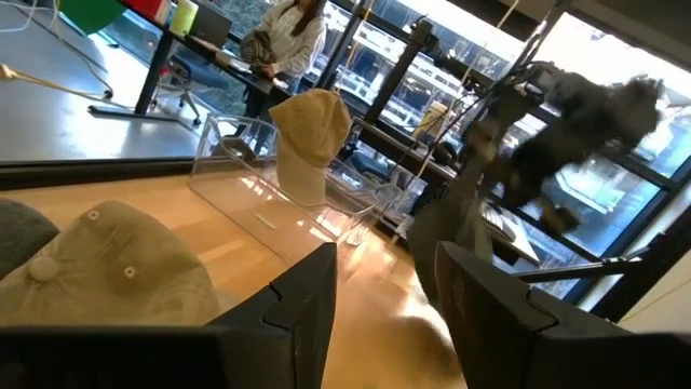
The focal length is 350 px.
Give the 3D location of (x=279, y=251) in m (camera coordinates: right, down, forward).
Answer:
(-0.094, 0.072, 0.472)

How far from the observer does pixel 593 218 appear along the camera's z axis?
3.149 meters

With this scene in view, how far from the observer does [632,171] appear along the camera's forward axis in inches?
117.06

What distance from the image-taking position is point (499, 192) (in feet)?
1.459

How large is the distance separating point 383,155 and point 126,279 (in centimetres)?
105.6

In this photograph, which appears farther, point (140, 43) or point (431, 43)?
point (140, 43)

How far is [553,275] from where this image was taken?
2.267 ft

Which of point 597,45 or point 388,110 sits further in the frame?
point 597,45

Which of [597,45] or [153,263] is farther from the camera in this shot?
[597,45]

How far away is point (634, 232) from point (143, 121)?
4.295 meters

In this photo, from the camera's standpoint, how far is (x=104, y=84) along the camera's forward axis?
3.064 meters

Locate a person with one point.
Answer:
(289, 39)

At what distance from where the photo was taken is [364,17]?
329.1cm

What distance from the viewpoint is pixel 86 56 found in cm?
339.3

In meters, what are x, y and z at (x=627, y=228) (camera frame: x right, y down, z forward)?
(2.454, 0.268, 3.036)

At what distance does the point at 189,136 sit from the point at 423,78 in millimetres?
2151

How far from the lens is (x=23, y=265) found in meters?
0.220

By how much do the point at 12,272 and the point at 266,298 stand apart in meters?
0.238
